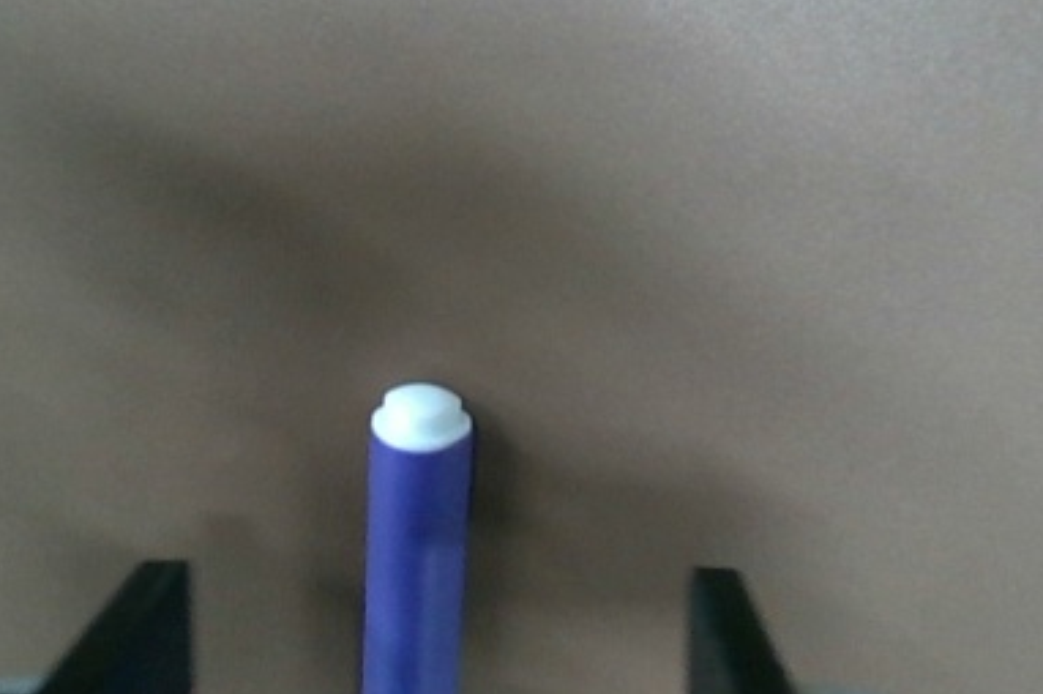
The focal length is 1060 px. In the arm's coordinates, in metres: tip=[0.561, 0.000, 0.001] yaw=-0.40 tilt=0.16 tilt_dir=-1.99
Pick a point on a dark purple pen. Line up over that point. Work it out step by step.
Dark purple pen: at (419, 618)
Going straight down, the gripper lands at: (439, 608)
Gap right in the image ≈ -0.002 m
Gap up in the image ≈ 0.003 m
Image right, in the arm's axes = (cos(yaw), sin(yaw)) = (cos(-0.40), sin(-0.40)) = (0.921, -0.389)
Image up, in the arm's axes = (-sin(yaw), cos(yaw)) = (0.389, 0.921)
Move = gap right × image right + gap up × image up = -0.002 × (0.921, -0.389) + 0.003 × (0.389, 0.921) = (-0.001, 0.004) m
New position = tip + move = (0.561, 0.000) + (-0.001, 0.004) = (0.560, 0.004) m
Length of the move = √((-0.001)² + 0.004²) = 0.004 m
Already lined up (within 0.02 m)? 0.004 < 0.02, so yes
